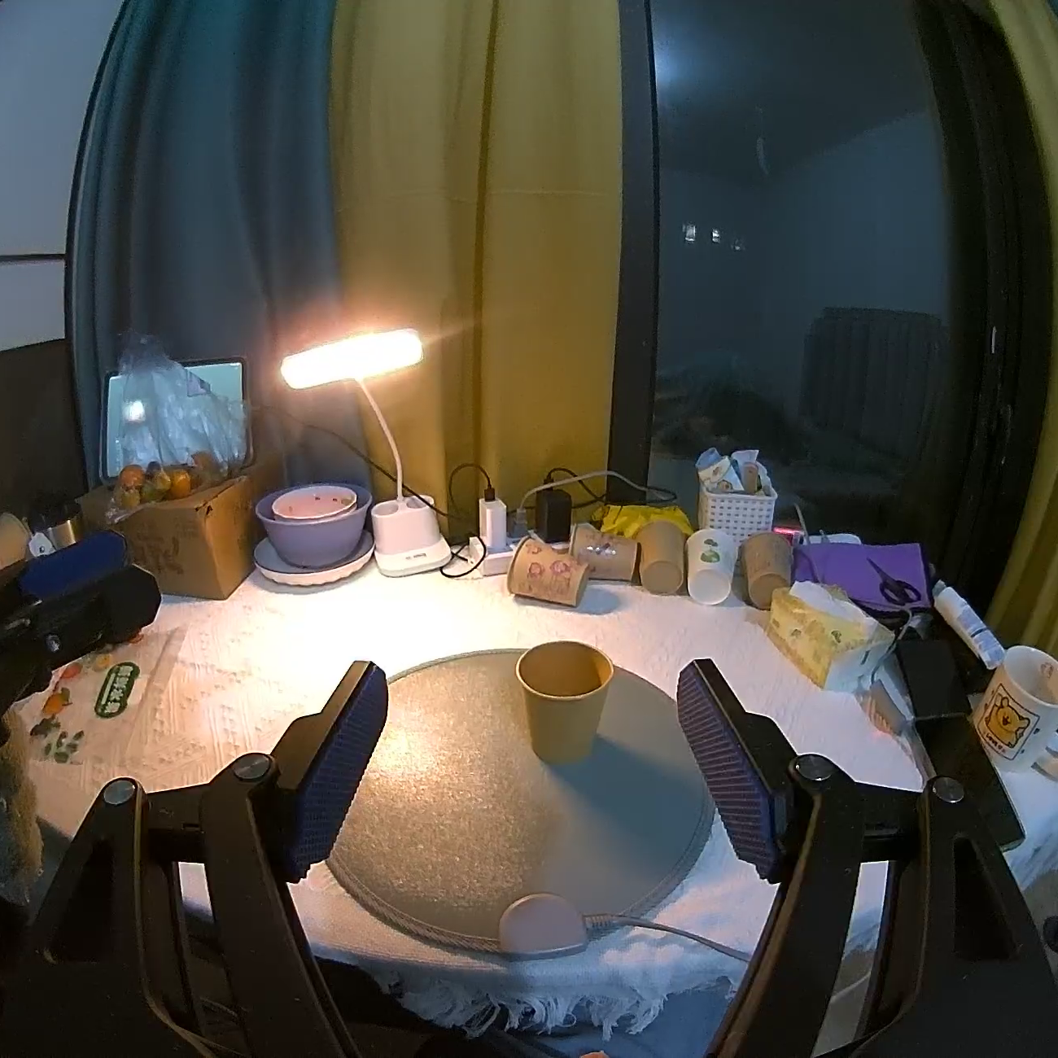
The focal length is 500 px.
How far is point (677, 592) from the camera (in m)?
0.609
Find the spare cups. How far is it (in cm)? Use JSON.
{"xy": [548, 571], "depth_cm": 56.8}
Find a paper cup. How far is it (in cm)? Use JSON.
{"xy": [564, 709], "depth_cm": 32.7}
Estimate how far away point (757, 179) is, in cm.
60.2
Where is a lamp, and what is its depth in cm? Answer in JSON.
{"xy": [351, 359], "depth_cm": 47.8}
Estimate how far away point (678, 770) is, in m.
0.347
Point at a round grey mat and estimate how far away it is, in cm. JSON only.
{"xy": [456, 821], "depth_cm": 30.5}
